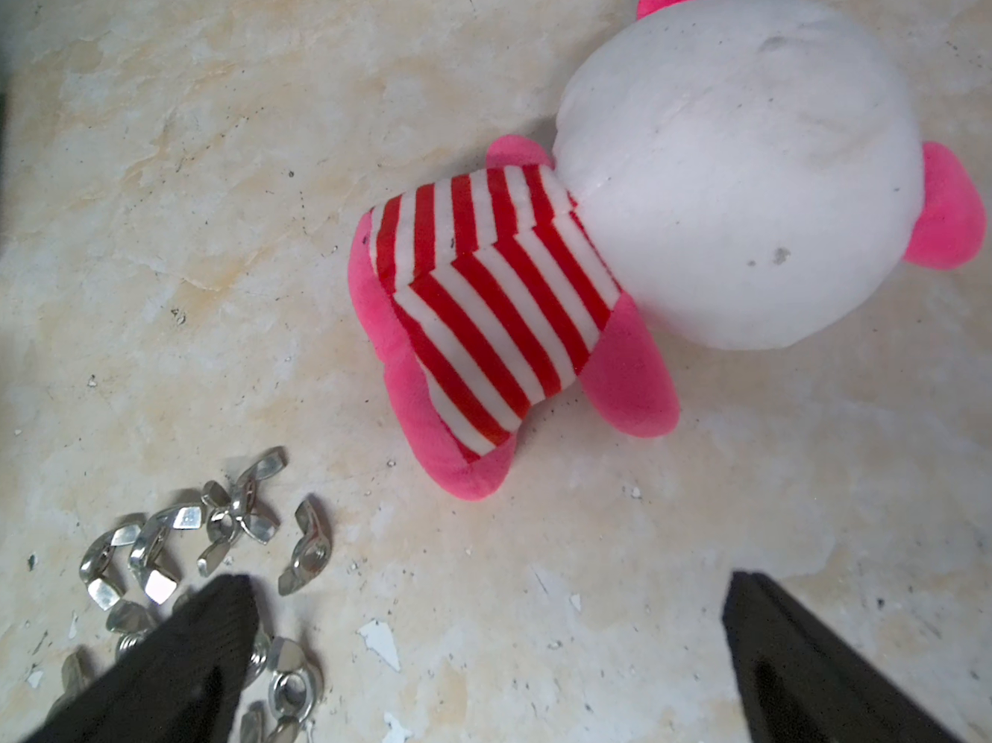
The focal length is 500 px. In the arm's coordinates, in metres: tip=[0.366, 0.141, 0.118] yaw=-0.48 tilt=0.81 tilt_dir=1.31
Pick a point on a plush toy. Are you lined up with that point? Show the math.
Plush toy: at (748, 185)
Where the gripper would land if lowered vertically: (530, 550)
Error right in the image ~ 0.070 m
Error up in the image ~ 0.094 m
Image right, in the arm's axes = (cos(yaw), sin(yaw)) = (cos(-0.48), sin(-0.48)) = (0.887, -0.462)
Image up, in the arm's axes = (-sin(yaw), cos(yaw)) = (0.462, 0.887)
Move = error right * image right + error up * image up = 0.070 * (0.887, -0.462) + 0.094 * (0.462, 0.887) = (0.106, 0.051) m
Target = tip + move = (0.366, 0.141) + (0.106, 0.051) = (0.472, 0.192) m
Length of the move = sqrt(0.106**2 + 0.051**2) = 0.118 m
Lined up (within 0.02 m)? 0.118 >= 0.02, so no
